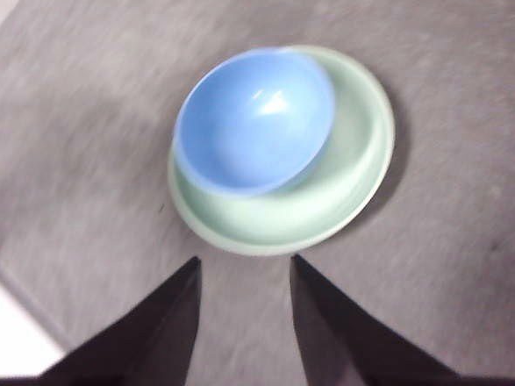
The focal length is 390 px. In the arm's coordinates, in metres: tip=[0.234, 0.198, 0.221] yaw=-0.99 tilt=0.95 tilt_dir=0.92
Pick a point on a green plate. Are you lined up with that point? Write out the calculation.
Green plate: pixel (278, 223)
Spot straight below the gripper: (359, 339)
Gap right in the picture ≈ -0.054 m
Gap up in the picture ≈ 0.091 m
Picture right, in the arm's axes = (cos(yaw), sin(yaw)) = (cos(-0.99), sin(-0.99)) = (0.549, -0.836)
Picture up, in the arm's axes = (-sin(yaw), cos(yaw)) = (0.836, 0.549)
Move = gap right · picture right + gap up · picture up = -0.054 · (0.549, -0.836) + 0.091 · (0.836, 0.549) = (0.046, 0.095) m
Goal = tip + move = (0.234, 0.198) + (0.046, 0.095) = (0.280, 0.293) m
Distance to move = √(0.046² + 0.095²) = 0.106 m
Lined up (within 0.02 m)? 0.106 ≥ 0.02, so no
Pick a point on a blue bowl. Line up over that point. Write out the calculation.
Blue bowl: pixel (253, 126)
Spot straight below the gripper: (359, 339)
Gap right in the picture ≈ -0.070 m
Gap up in the picture ≈ 0.186 m
Picture right, in the arm's axes = (cos(yaw), sin(yaw)) = (cos(-0.99), sin(-0.99)) = (0.549, -0.836)
Picture up, in the arm's axes = (-sin(yaw), cos(yaw)) = (0.836, 0.549)
Move = gap right · picture right + gap up · picture up = -0.070 · (0.549, -0.836) + 0.186 · (0.836, 0.549) = (0.117, 0.161) m
Goal = tip + move = (0.234, 0.198) + (0.117, 0.161) = (0.351, 0.359) m
Distance to move = √(0.117² + 0.161²) = 0.199 m
Lined up already (within 0.02 m)? 0.199 ≥ 0.02, so no
